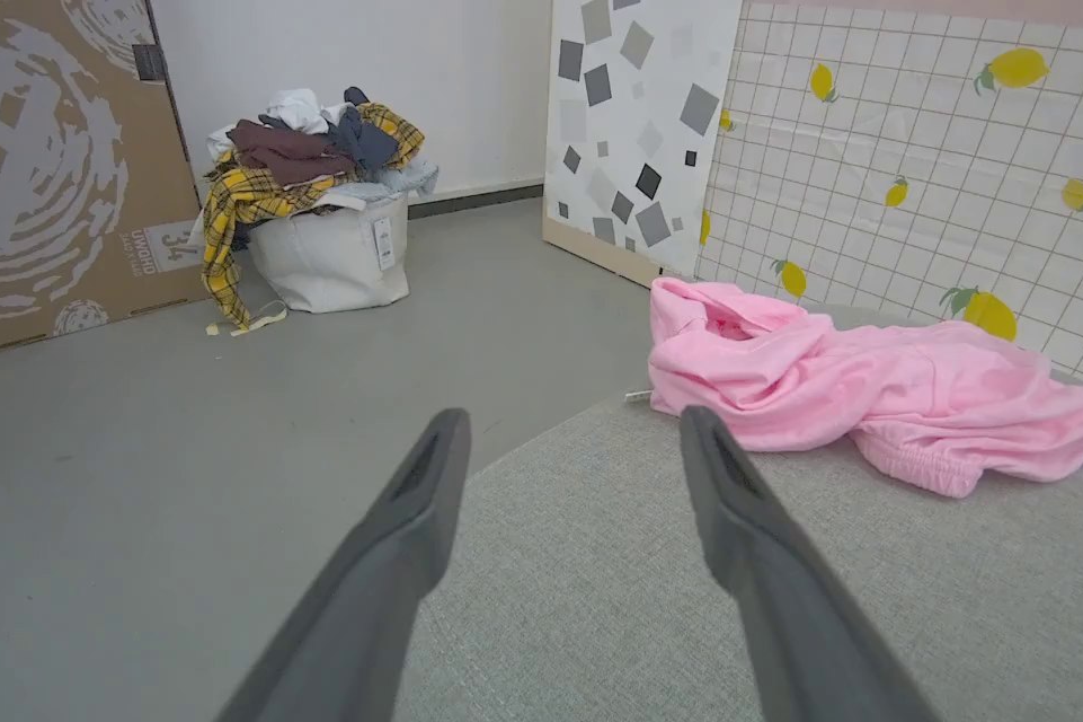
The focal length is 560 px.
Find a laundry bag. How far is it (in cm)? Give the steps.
Pixel: (327, 257)
Endpoints: (263, 275), (405, 247)
Size in the image = √((405 - 263)² + (275 - 247)²) = 145 px
Physical size ≈ 32.6 cm
Depth = focal length × physical size / size in the image = 560 × 32.6 / 145 = 125.9 cm
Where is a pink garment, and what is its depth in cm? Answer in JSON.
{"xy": [948, 404], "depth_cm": 31.2}
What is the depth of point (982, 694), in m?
0.215
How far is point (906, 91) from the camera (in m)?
0.866
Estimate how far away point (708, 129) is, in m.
1.146
